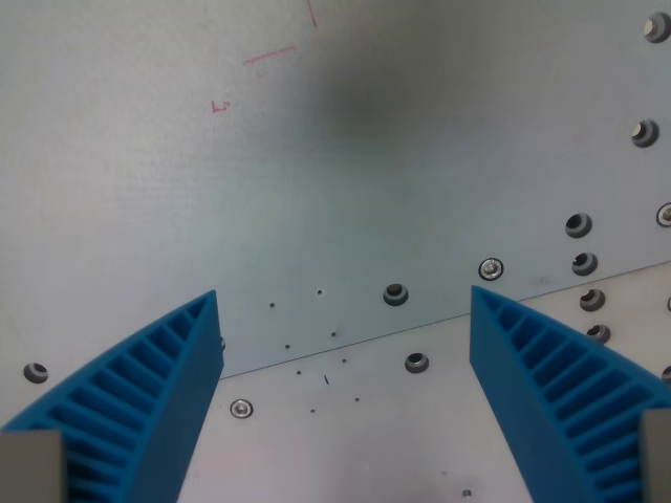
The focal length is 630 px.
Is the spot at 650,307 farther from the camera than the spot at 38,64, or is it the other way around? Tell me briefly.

My answer is the spot at 650,307.

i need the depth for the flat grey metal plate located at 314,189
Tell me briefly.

It's 47.6 cm away.

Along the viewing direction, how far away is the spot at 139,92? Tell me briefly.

Depth: 44.5 cm.

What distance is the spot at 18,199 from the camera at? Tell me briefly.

It's 47.6 cm away.

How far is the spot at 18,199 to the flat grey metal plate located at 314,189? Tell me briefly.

Roughly 21.9 cm in a straight line.

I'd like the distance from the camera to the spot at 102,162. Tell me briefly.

Looks like 46.5 cm.

